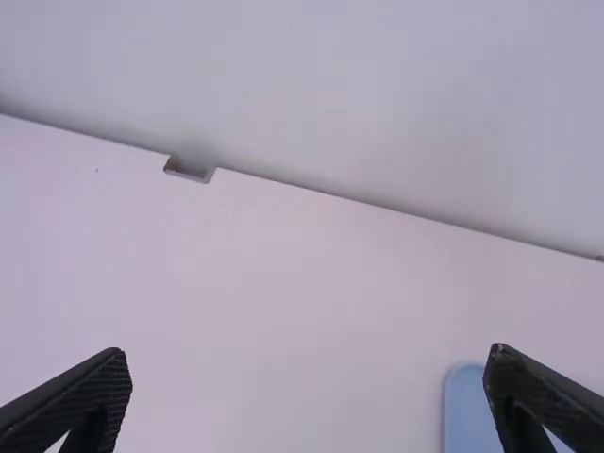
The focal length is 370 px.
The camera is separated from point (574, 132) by 37.0 cm.
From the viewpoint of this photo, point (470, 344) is 40.3 cm away.
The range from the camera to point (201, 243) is 43.6 cm.
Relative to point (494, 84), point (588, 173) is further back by 5.3 cm.
